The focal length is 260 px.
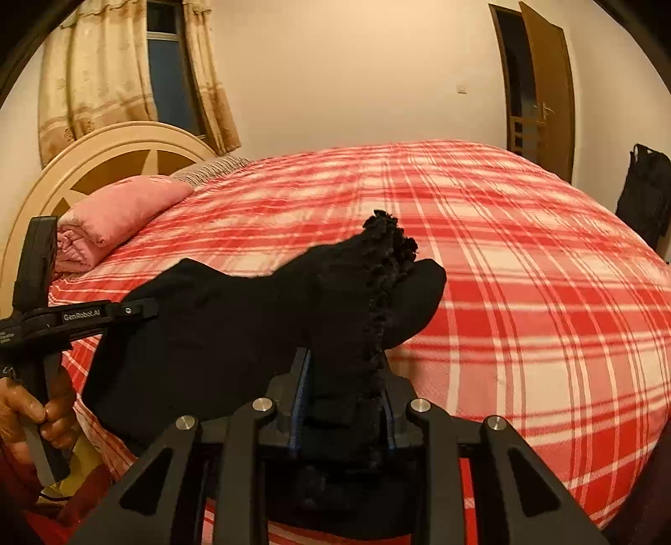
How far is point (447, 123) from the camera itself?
1.725 meters

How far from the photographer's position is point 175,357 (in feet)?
0.556

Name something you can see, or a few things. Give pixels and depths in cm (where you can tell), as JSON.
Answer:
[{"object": "pants", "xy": [235, 336], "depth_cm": 18.8}, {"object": "cream headboard", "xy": [105, 159]}]

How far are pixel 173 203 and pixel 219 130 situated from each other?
1.146m

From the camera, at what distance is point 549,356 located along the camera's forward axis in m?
0.153

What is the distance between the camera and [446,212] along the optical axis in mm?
381

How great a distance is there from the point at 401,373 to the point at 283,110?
6.977 feet

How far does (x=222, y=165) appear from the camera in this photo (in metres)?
1.203

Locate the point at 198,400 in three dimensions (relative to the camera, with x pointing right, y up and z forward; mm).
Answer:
(-94, -76, 145)

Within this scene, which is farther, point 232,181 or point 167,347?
point 232,181

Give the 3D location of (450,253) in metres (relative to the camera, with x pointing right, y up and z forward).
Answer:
(0.133, 0.042, 0.284)

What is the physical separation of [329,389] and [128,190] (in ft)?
3.185

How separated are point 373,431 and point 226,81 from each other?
2.349 m

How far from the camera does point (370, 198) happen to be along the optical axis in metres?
0.477

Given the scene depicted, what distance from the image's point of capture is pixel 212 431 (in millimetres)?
66

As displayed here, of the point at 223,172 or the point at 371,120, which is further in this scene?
the point at 371,120

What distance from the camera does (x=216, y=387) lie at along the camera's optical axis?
0.505 feet

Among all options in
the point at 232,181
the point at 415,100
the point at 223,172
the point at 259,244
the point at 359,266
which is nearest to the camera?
the point at 359,266
